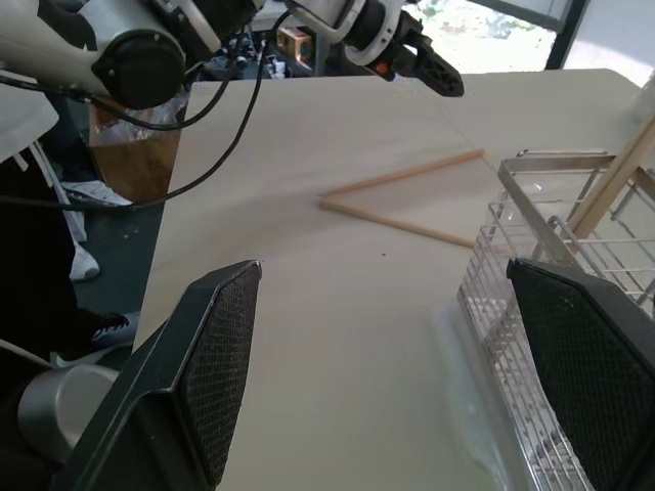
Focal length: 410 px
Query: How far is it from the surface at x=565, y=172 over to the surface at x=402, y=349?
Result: 17.5 cm
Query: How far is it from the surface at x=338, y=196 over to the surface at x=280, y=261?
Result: 12.0 cm
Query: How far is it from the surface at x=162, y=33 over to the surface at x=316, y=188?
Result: 23.9 cm
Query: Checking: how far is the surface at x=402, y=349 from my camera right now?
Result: 32.8 cm
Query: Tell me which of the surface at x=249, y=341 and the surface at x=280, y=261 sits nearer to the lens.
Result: the surface at x=249, y=341
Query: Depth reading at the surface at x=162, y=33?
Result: 27.5 cm
